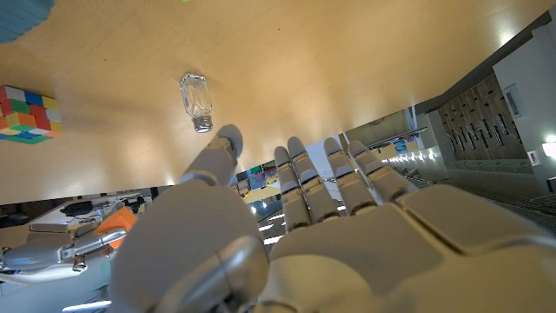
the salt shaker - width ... 4.8 centimetres.
